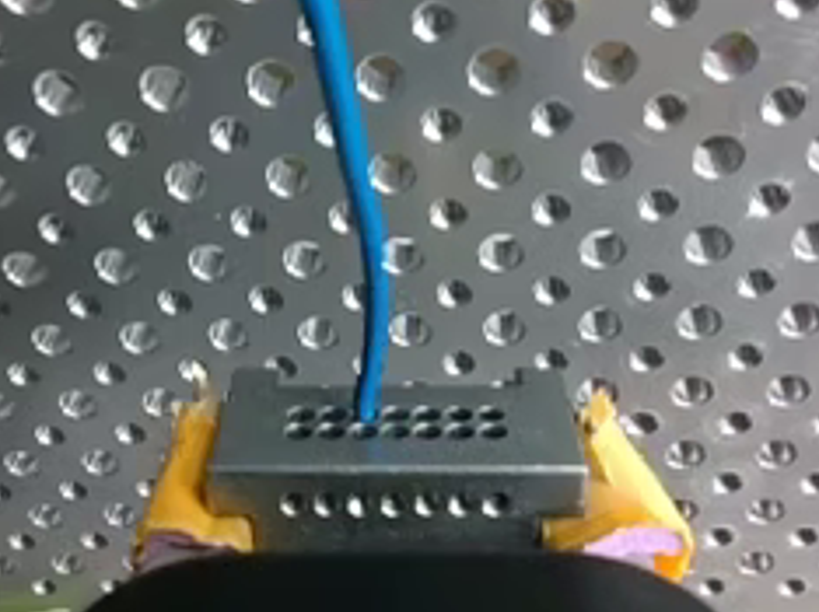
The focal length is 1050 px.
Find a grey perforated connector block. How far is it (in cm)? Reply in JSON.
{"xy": [442, 477], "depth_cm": 11.2}
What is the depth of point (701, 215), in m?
0.203
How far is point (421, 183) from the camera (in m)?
0.203
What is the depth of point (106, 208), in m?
0.212
